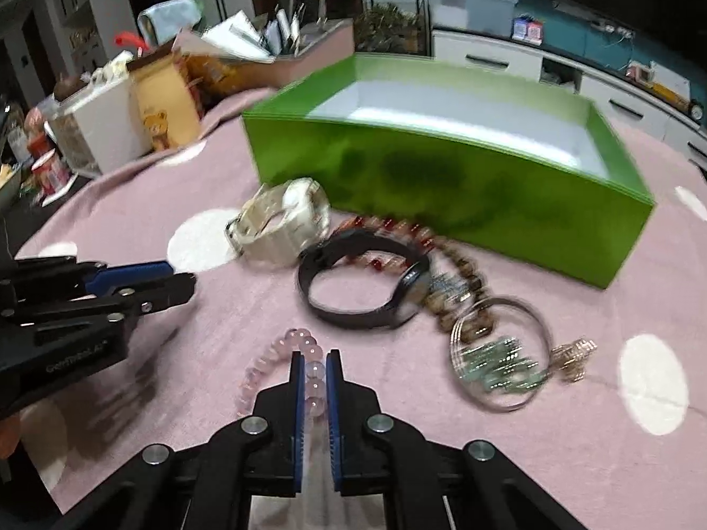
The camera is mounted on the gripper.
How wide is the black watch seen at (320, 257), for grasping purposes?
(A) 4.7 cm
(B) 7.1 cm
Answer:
(B)
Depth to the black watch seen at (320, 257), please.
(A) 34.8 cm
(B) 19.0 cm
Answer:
(B)
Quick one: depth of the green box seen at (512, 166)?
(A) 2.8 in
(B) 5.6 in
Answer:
(B)
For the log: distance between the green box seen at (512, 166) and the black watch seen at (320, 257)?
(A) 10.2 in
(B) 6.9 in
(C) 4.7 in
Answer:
(C)
